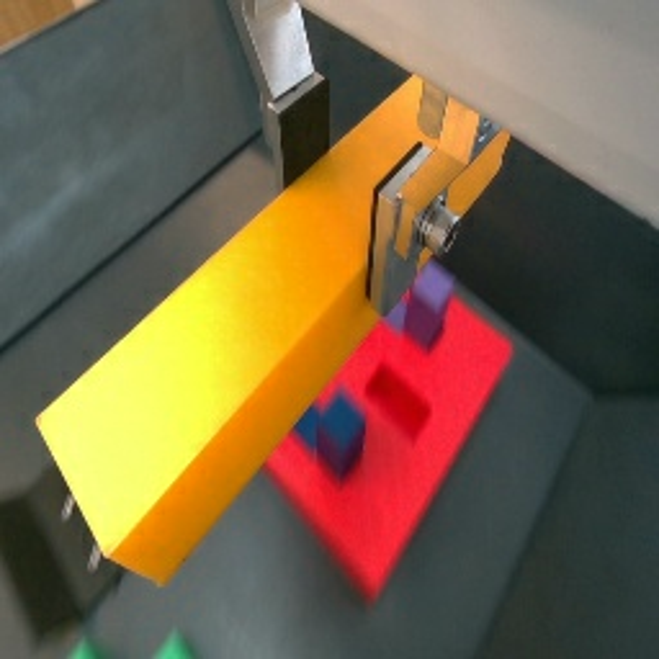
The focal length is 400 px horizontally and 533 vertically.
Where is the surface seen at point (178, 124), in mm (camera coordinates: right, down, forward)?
(-205, -220, 572)

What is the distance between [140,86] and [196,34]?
10.5 cm

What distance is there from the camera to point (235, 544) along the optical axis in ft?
1.260

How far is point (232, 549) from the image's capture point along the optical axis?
1.254ft

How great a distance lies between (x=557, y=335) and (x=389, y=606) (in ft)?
0.929

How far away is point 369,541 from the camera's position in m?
0.333

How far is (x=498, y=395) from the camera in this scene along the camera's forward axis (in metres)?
0.447

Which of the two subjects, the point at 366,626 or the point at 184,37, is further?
the point at 184,37

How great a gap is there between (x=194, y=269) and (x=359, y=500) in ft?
1.043

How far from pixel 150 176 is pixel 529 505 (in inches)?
21.82

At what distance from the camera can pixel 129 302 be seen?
1.654 ft

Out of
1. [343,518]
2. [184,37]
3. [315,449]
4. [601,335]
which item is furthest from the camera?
[184,37]

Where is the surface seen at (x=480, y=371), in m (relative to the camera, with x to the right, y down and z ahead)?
(0.157, 0.032, 0.397)

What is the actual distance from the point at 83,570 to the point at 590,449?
1.638 ft

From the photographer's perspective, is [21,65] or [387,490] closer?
[387,490]

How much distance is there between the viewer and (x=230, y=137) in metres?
0.611

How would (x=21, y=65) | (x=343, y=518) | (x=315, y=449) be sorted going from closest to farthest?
1. (x=343, y=518)
2. (x=315, y=449)
3. (x=21, y=65)

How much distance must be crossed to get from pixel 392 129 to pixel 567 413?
372mm

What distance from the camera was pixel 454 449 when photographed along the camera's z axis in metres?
0.364

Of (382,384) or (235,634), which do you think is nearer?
(235,634)

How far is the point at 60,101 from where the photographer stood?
1.639ft

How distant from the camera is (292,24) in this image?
0.141 meters

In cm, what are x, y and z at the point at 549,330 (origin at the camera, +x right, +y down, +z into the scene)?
(25.4, 0.1, 44.6)
